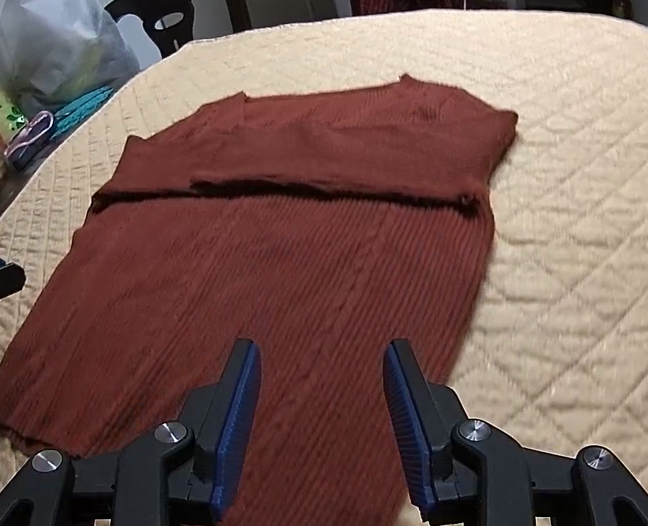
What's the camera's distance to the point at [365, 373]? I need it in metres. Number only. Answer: 0.181
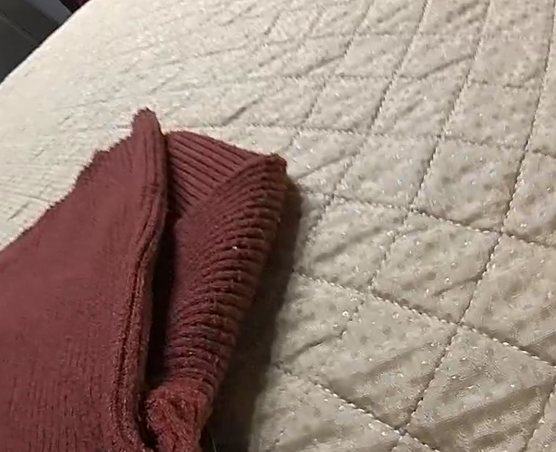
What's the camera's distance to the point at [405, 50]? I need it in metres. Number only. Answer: 0.188
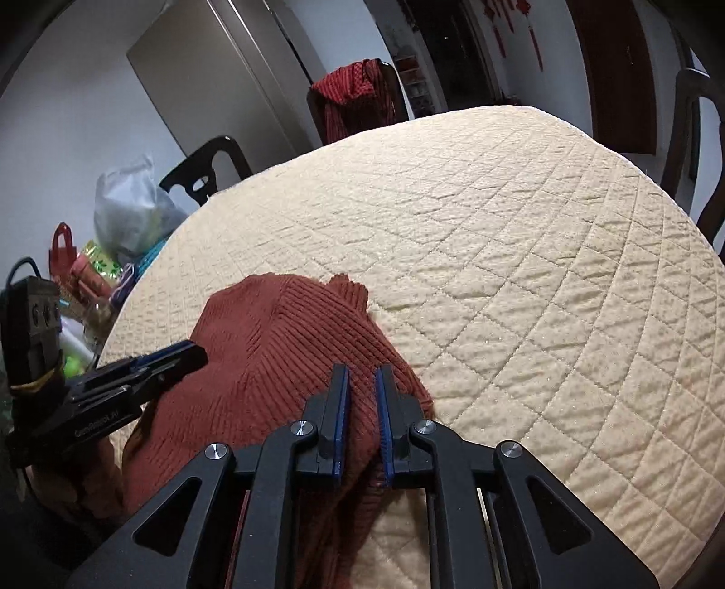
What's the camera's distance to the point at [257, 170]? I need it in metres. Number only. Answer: 1.102
